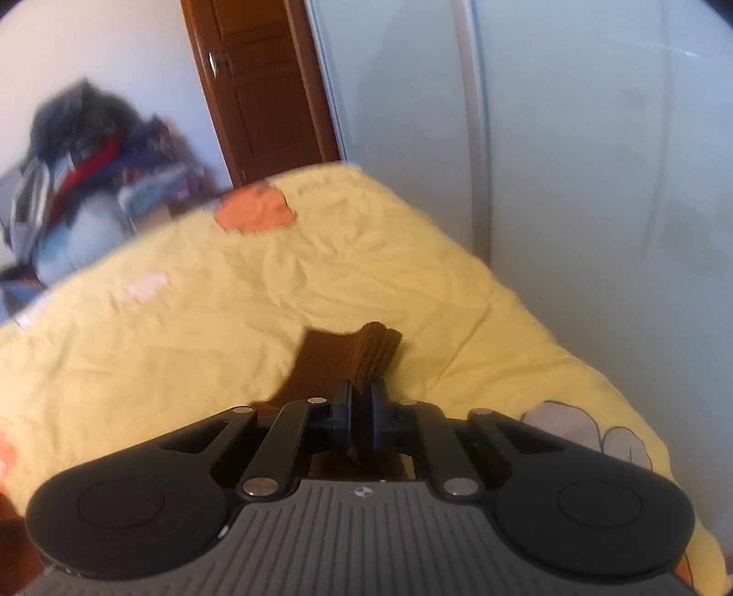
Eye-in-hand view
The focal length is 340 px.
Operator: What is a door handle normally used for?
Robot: It is normally used to open and close a door.
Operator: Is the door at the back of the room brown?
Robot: Yes, it is brown.
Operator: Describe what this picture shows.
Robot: A dark gripper is in front of a brown cloth on a yellow patterned cover, with a pile of fabric items, a brown door and pale panels behind.
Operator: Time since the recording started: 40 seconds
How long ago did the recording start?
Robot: 40 seconds ago
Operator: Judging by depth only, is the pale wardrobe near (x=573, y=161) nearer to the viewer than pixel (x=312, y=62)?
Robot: Yes.
